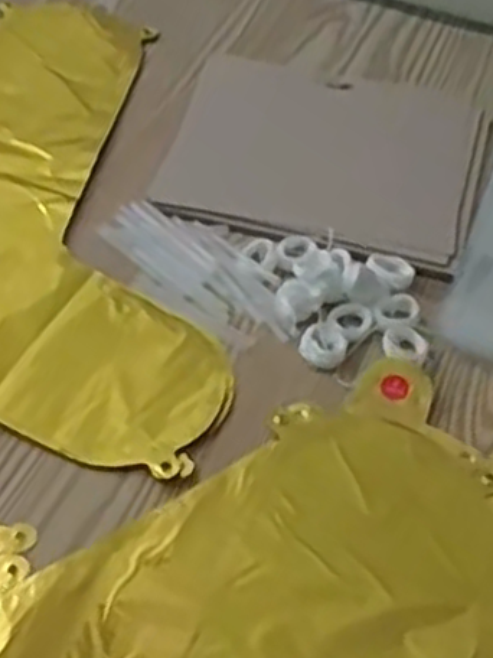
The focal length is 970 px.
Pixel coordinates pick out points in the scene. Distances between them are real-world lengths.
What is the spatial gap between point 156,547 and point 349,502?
0.099 metres

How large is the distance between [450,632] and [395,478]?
8.5 cm

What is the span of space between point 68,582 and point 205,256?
223 millimetres

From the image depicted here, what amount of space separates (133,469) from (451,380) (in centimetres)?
18.5

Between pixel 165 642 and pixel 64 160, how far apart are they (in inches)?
13.67

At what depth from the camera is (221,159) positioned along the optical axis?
26.15 inches

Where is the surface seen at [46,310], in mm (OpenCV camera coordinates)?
(-117, -10, 562)

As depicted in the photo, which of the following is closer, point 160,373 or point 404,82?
point 160,373

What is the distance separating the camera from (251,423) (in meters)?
0.516

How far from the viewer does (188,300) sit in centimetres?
57.5

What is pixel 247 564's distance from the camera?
45.9 cm

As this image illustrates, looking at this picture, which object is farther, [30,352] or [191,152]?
[191,152]

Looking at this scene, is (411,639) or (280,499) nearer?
(411,639)

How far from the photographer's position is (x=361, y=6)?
32.11 inches

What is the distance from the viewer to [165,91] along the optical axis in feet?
2.343

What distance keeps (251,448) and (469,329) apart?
6.03 inches

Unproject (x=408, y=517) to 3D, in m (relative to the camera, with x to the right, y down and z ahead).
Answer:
(0.080, 0.093, 0.480)

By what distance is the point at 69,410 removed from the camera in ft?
1.681

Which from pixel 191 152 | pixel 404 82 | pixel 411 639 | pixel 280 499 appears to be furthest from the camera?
pixel 404 82

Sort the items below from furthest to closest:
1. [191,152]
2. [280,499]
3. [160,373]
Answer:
1. [191,152]
2. [160,373]
3. [280,499]

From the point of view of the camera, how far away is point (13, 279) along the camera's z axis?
577 millimetres

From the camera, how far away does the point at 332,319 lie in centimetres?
56.2

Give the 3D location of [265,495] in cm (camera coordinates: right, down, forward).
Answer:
(1.0, 8.4, 48.6)
